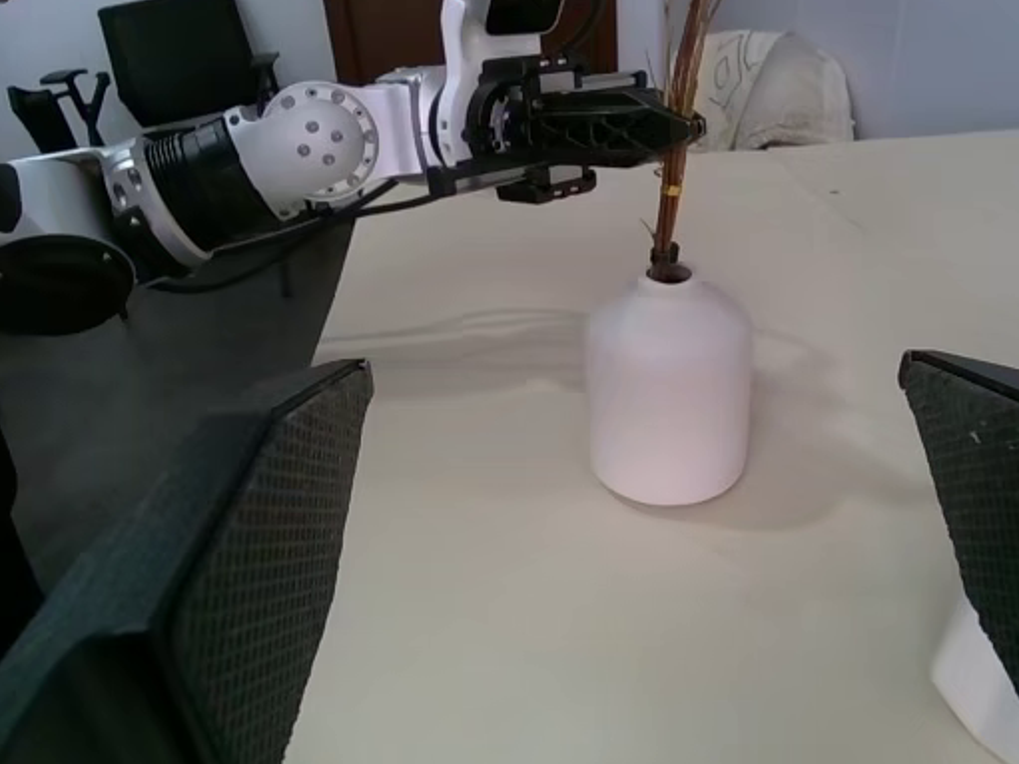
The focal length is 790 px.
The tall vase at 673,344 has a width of 7 cm.
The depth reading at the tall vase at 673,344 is 30 cm.
